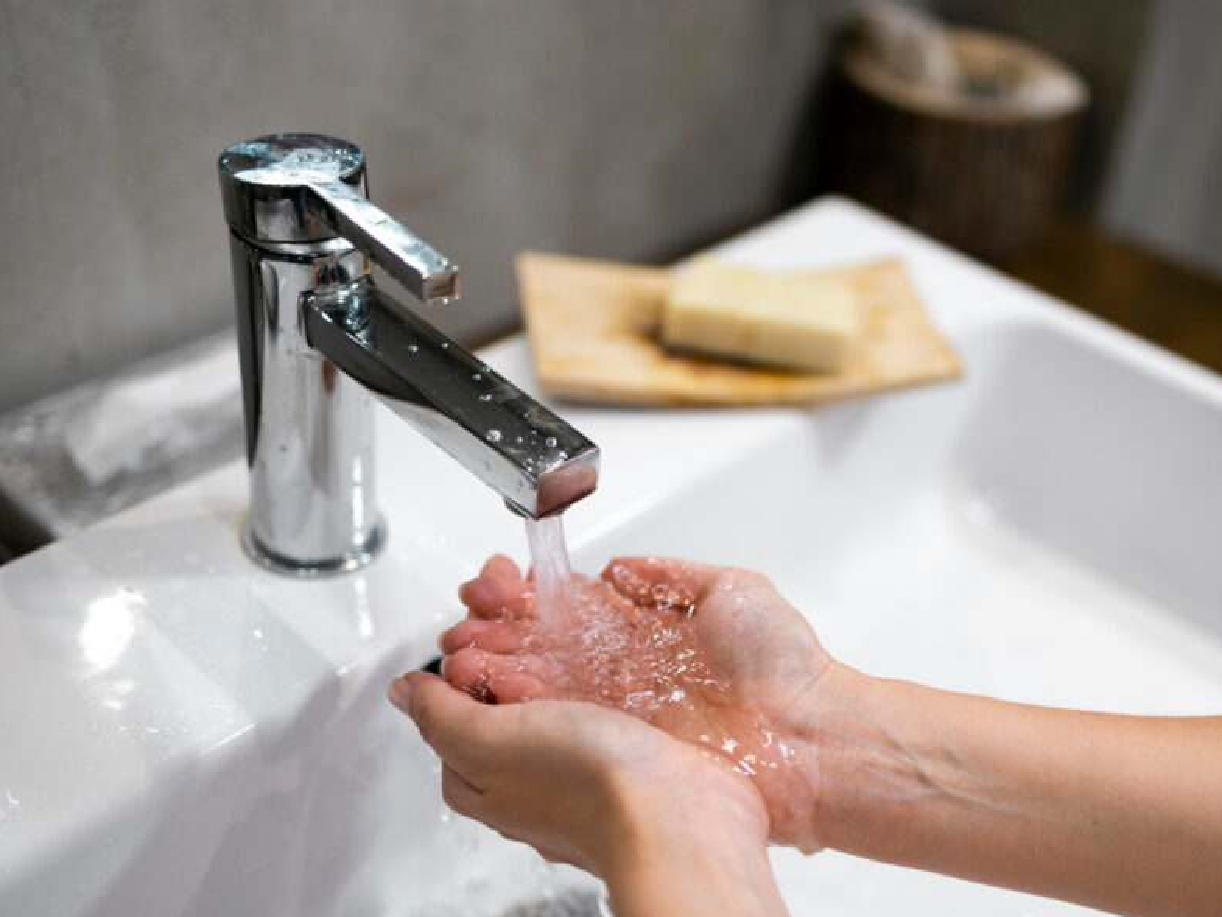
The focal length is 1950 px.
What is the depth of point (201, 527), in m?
0.743
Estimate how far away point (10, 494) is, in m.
0.749
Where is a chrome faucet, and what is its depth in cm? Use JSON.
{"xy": [358, 360], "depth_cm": 64.7}
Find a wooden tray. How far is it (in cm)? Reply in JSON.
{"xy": [642, 371], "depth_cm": 84.5}
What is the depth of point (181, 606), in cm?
70.9
